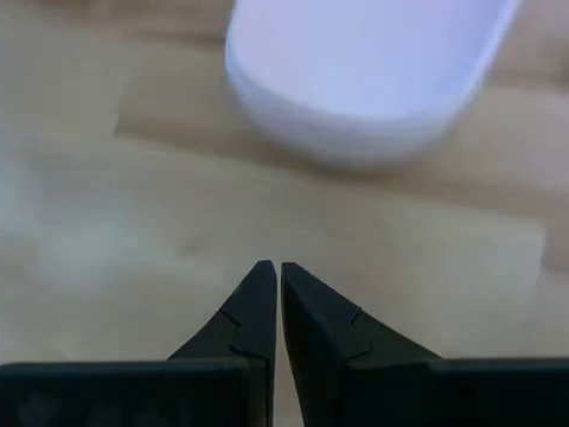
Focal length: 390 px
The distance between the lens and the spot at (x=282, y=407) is 13 cm.
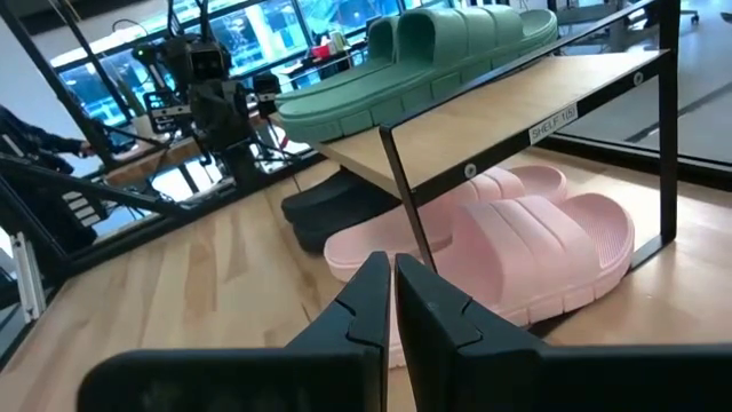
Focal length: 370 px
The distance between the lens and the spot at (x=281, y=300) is 39 cm.
